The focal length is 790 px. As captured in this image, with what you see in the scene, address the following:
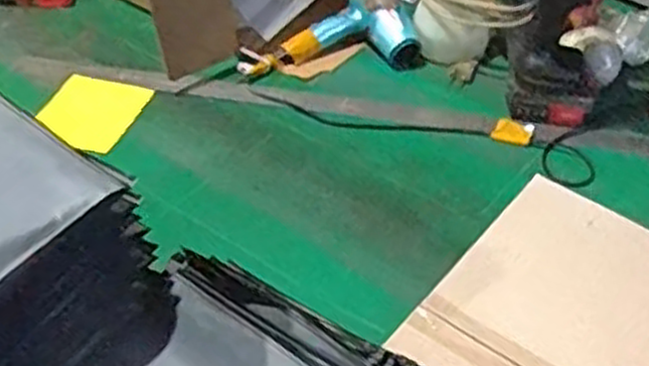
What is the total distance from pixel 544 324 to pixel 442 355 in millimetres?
112

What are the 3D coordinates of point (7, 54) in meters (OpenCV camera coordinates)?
(-0.431, -0.176, 1.136)

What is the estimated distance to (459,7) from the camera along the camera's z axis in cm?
107.8

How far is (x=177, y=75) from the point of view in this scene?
1.10m

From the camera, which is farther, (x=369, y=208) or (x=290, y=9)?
(x=290, y=9)

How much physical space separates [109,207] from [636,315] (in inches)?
20.70

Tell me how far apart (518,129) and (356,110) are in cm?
22.0

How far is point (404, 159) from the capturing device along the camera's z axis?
0.98 metres

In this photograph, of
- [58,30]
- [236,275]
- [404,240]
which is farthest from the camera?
[58,30]

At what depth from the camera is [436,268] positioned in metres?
0.84

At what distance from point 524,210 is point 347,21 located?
1.329 ft

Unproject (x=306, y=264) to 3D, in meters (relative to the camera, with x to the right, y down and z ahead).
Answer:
(-0.017, 0.084, 0.827)

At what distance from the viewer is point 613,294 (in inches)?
31.97

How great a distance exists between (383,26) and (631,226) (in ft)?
1.47

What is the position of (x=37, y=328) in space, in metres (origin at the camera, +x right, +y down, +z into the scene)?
(-0.236, 0.120, 0.685)

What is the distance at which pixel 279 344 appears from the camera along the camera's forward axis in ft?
2.34

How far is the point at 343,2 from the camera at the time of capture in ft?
3.90

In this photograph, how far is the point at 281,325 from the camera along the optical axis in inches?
28.65

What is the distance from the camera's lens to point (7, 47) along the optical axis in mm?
1153

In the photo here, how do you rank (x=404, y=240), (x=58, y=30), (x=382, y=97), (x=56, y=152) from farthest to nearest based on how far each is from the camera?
(x=58, y=30) → (x=382, y=97) → (x=404, y=240) → (x=56, y=152)

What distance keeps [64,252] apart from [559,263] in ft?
1.64

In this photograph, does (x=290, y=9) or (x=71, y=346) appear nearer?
(x=71, y=346)

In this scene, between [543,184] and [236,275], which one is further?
[543,184]
